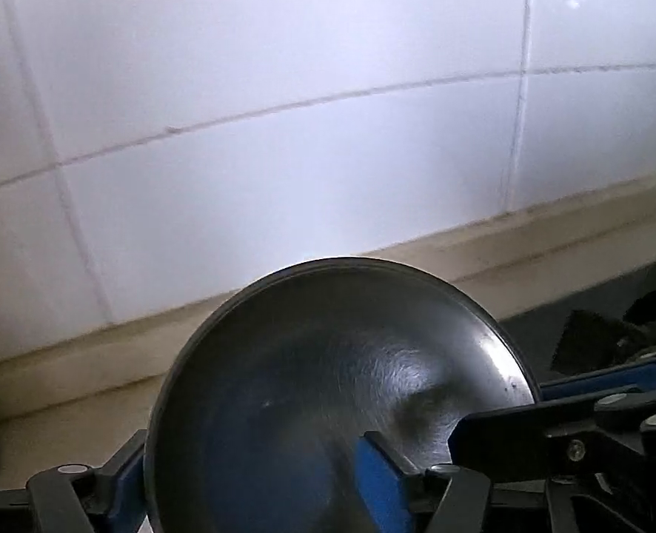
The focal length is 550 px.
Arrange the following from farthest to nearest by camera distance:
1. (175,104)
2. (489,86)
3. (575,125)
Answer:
1. (575,125)
2. (489,86)
3. (175,104)

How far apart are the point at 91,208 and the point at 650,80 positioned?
0.478m

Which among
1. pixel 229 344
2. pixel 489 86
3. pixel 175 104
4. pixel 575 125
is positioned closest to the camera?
pixel 229 344

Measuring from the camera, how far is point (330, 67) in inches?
12.17

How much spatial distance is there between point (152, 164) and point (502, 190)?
26.5 cm

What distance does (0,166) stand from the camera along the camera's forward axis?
253mm

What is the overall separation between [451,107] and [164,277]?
0.221 m

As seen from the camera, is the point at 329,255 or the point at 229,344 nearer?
the point at 229,344

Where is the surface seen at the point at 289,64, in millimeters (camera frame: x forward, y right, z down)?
(298, -20, -115)

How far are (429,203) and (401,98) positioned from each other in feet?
0.287

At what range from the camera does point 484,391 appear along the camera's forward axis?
0.157 metres

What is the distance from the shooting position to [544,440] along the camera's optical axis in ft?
0.380

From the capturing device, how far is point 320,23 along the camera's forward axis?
0.292 meters

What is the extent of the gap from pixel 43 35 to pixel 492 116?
0.297m

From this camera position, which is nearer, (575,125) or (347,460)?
(347,460)

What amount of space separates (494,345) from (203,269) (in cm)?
23.1

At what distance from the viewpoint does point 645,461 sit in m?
0.090

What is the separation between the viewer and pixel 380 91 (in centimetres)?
33.0

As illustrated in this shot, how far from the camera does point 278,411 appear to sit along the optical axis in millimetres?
151

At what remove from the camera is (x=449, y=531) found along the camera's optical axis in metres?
0.077

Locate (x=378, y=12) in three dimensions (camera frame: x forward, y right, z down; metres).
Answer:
(0.302, 0.032, -0.152)

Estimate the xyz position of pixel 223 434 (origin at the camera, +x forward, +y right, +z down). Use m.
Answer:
(0.141, -0.028, 0.045)

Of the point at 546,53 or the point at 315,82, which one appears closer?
the point at 315,82
